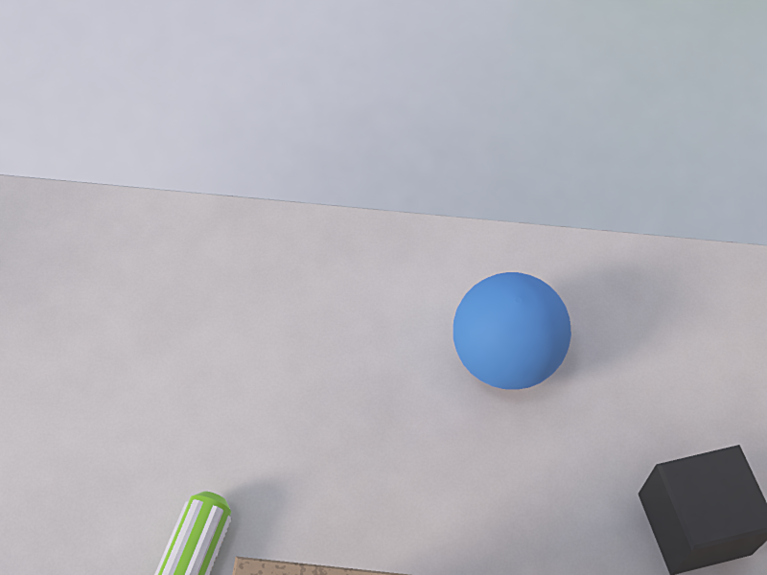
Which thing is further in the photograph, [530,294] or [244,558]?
[530,294]

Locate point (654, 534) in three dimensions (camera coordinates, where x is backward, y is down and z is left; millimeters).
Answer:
(-342, 85, -93)

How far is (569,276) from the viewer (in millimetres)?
401

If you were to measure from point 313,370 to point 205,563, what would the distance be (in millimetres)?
84

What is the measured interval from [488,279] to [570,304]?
0.171 ft

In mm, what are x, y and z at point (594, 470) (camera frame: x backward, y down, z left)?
(-357, 65, -76)

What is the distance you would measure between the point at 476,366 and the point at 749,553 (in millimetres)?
111

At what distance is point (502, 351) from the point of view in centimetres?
34.3

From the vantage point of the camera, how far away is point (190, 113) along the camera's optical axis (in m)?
1.370

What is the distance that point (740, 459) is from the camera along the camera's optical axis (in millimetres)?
327

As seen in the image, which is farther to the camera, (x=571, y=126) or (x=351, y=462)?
(x=571, y=126)

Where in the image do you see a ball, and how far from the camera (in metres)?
(512, 331), 0.341 metres

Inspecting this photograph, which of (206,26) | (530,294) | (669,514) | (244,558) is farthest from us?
(206,26)

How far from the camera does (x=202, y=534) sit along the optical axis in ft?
1.076

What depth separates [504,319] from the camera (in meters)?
0.342

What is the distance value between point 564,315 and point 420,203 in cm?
94.6

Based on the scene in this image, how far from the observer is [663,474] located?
32.5 cm

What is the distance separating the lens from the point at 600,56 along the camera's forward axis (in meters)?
1.432
